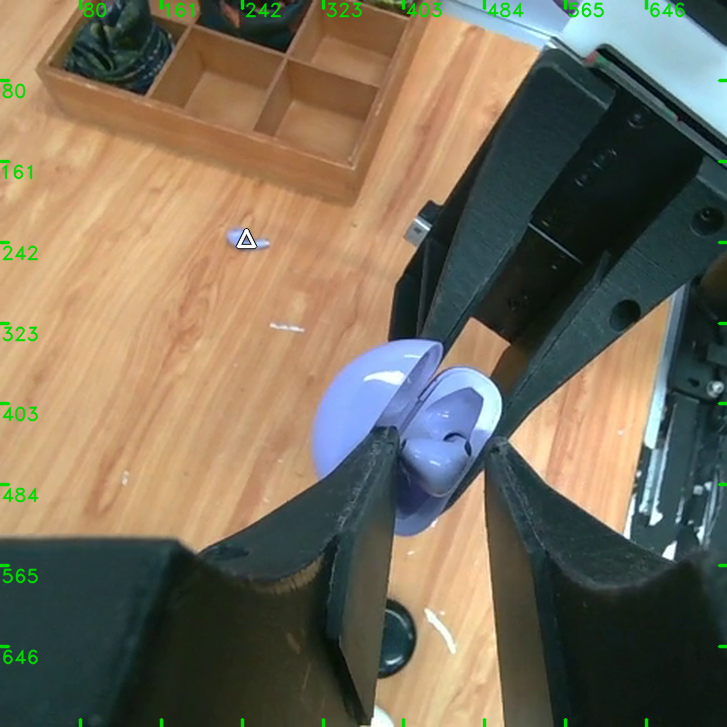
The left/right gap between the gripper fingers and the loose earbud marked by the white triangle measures 16.5 cm left.
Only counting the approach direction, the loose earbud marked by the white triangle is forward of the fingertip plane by 30.7 cm.
